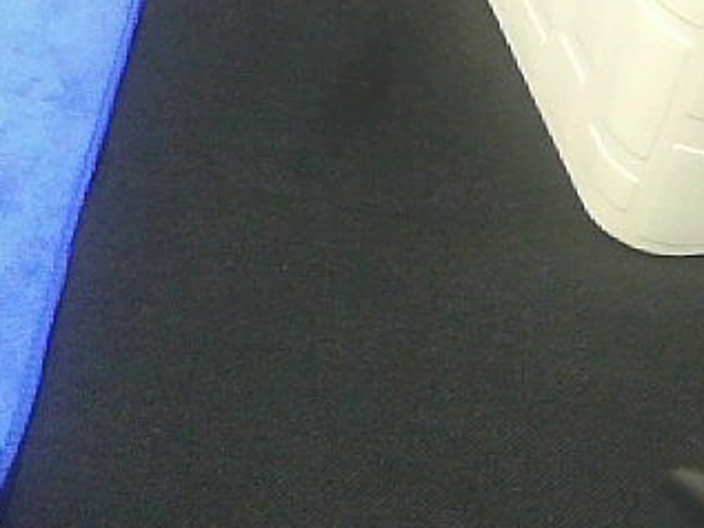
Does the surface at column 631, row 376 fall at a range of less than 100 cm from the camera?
yes
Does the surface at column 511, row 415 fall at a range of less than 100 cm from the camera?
yes
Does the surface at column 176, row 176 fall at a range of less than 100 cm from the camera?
yes
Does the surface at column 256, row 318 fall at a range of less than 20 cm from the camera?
no
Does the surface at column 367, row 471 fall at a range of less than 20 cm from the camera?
no
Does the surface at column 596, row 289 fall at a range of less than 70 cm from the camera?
yes
